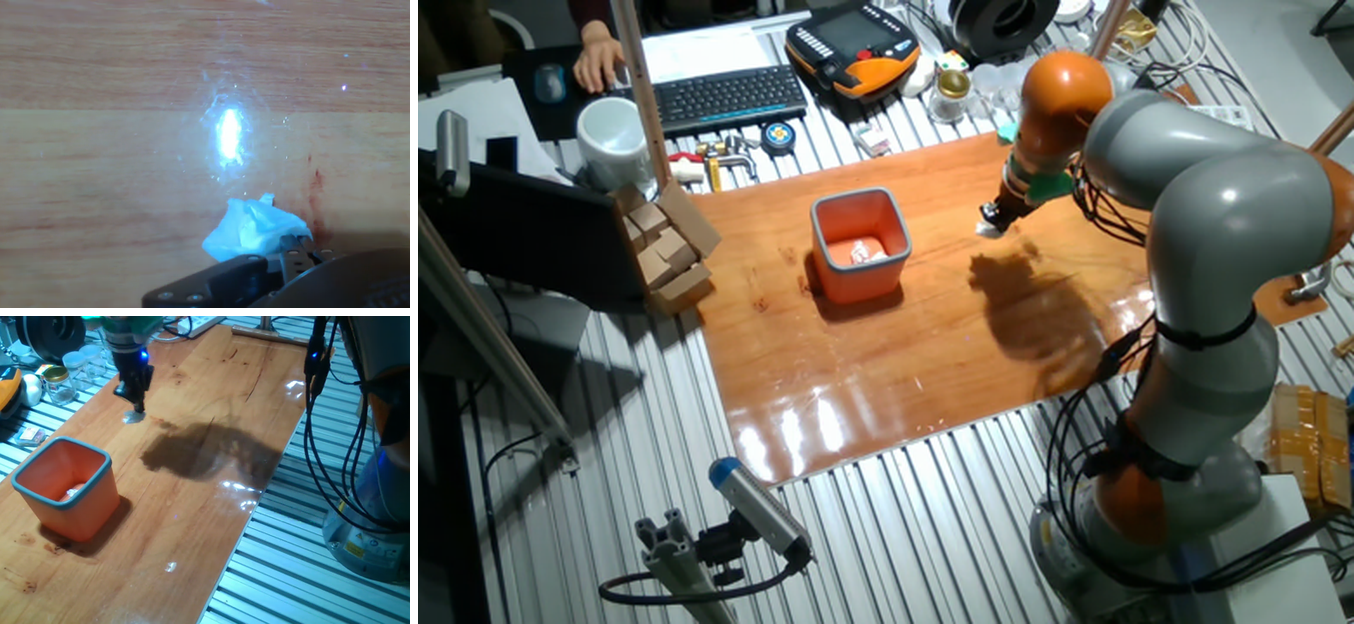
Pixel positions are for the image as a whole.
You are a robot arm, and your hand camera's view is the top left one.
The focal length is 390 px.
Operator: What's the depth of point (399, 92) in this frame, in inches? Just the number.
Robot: 10.1
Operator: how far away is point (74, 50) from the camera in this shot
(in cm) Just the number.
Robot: 28.4
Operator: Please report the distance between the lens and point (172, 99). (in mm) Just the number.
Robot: 274
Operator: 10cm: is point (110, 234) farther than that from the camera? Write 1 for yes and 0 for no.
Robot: 1
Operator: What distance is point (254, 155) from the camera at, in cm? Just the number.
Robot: 26.5
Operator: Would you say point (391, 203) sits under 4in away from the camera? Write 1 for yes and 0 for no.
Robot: 0
